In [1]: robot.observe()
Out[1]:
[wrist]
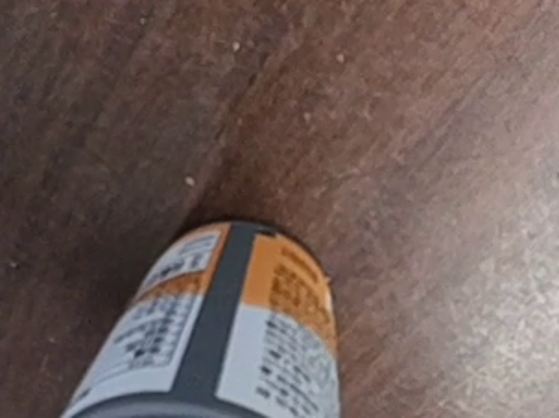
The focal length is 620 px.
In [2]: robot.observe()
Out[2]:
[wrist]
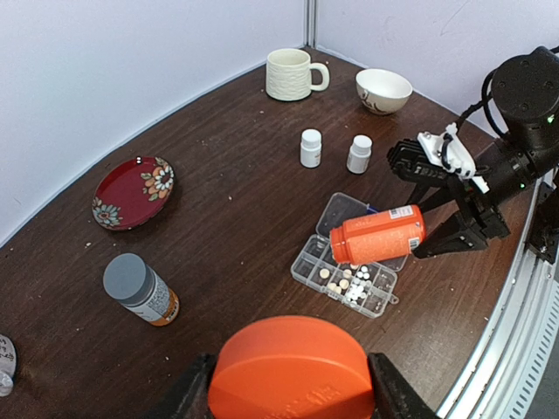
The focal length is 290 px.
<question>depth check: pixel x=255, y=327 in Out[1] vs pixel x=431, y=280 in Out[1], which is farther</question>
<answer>pixel x=431, y=280 in Out[1]</answer>
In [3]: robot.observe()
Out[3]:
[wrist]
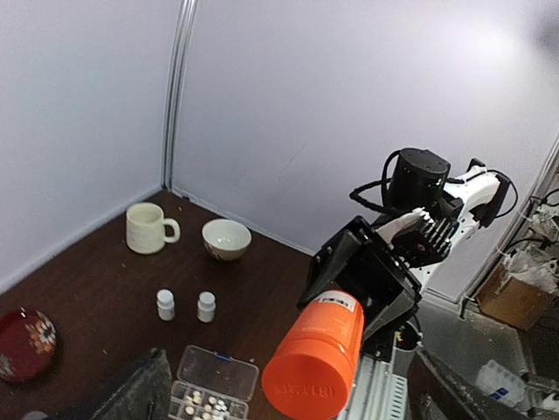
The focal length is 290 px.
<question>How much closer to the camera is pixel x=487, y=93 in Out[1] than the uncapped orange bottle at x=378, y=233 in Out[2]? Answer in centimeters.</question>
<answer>14.4</answer>
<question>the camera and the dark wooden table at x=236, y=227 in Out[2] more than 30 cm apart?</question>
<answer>yes</answer>
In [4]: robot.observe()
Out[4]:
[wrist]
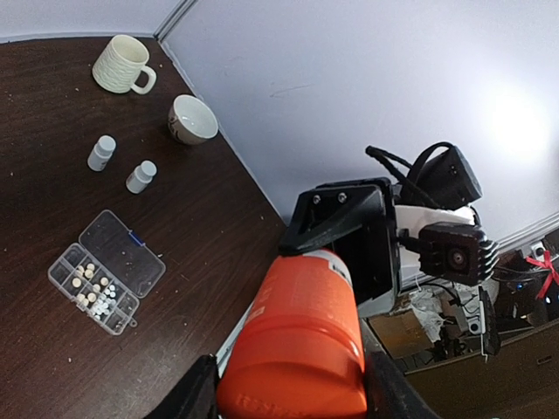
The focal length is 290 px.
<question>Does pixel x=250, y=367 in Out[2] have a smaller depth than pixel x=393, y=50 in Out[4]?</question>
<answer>yes</answer>
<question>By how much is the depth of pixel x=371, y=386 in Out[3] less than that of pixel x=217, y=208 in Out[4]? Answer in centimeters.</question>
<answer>11.1</answer>
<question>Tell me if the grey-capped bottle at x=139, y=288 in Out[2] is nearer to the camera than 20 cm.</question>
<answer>no</answer>
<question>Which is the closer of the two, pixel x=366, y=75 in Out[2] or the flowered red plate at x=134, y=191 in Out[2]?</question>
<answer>flowered red plate at x=134, y=191 in Out[2]</answer>
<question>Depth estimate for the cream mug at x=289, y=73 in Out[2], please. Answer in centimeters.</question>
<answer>53.8</answer>
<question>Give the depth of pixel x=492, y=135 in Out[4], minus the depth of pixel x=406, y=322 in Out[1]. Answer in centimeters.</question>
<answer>38.9</answer>
